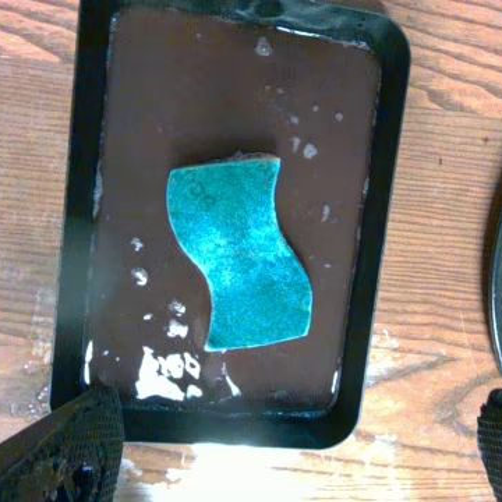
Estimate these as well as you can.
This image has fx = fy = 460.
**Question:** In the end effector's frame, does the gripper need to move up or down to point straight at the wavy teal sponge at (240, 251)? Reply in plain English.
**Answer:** For pointing at the wavy teal sponge at (240, 251), the required vertical shift in the gripper frame is down.

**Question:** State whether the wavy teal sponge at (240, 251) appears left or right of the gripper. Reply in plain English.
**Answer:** The side of the gripper that the wavy teal sponge at (240, 251) is on is the left.

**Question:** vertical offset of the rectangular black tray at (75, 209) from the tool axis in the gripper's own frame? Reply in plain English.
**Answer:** In the tool frame, the vertical correction needed to align with the rectangular black tray at (75, 209) is 0.8 inches down.

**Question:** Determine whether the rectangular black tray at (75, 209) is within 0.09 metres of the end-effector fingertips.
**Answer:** no

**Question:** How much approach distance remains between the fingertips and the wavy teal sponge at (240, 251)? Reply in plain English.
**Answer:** Depth-wise, along the approach, the wavy teal sponge at (240, 251) lies in front of the fingers by 7.4 inches.

